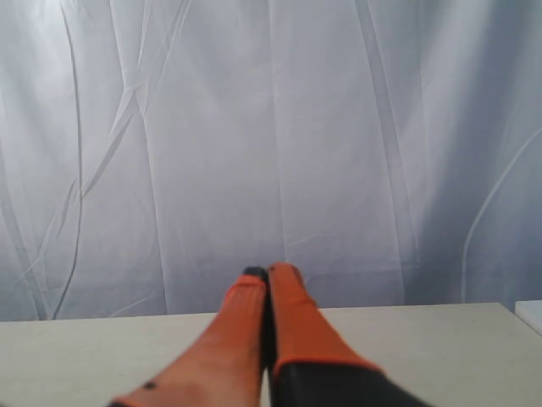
Quick one: depth of the point at (304, 43)? [cm] Roughly is fine. Number only.
74
How far from the point at (502, 150) is the point at (351, 370)? [cm] Roughly is fine. Number only.
80
Range to the point at (221, 148)? [cm] Roughly is fine. Number only.
79
From the camera, how far is the point at (522, 241)? [cm] Roughly is fine. Number only.
79
In the actual world, the point at (304, 43) is how far from the point at (101, 155)? [cm] Roughly is fine. Number only.
44
Measured from the camera, is the point at (351, 370) farther than the point at (502, 150)? (Y/N)
N
